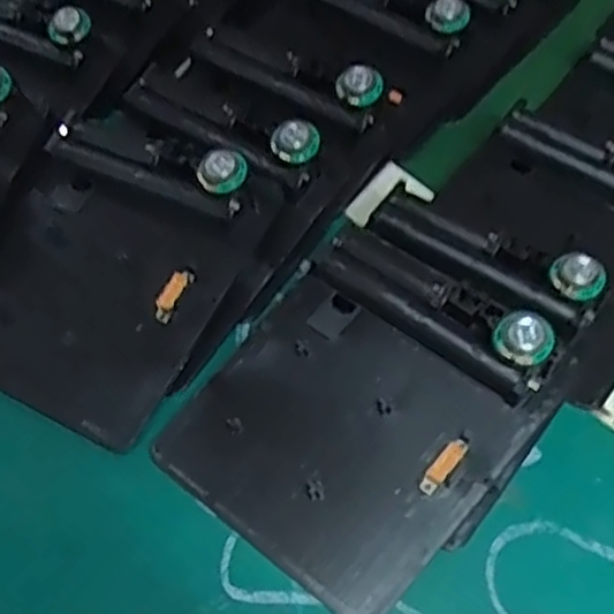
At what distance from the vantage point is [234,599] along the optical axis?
269 millimetres

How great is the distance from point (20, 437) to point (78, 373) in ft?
0.115

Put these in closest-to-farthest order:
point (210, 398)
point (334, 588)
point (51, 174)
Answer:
point (334, 588) < point (210, 398) < point (51, 174)

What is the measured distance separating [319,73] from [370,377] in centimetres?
16.2

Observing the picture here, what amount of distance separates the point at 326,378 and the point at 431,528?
70 mm

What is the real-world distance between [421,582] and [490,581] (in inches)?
0.98

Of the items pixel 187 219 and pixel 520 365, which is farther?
pixel 187 219

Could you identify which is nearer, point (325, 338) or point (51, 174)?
point (325, 338)

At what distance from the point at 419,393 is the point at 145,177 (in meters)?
0.147

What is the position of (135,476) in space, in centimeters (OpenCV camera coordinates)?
(-6.7, 6.6, 29.3)

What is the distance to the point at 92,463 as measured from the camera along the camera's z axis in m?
0.292

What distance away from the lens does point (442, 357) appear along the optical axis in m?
0.308

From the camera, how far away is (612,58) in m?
0.450

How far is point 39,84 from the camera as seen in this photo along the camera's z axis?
376mm

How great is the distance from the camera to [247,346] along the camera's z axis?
32.1cm

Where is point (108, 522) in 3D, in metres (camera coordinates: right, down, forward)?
(-0.075, 0.081, 0.280)

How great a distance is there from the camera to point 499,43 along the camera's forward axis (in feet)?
1.474

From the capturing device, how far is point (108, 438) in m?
0.298

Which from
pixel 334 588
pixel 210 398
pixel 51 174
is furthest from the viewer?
pixel 51 174

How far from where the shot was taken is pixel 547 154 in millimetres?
394

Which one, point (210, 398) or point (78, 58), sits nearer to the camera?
point (210, 398)

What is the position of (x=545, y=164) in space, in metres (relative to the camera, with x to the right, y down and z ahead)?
(0.107, -0.063, 0.393)

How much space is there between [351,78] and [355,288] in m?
0.105
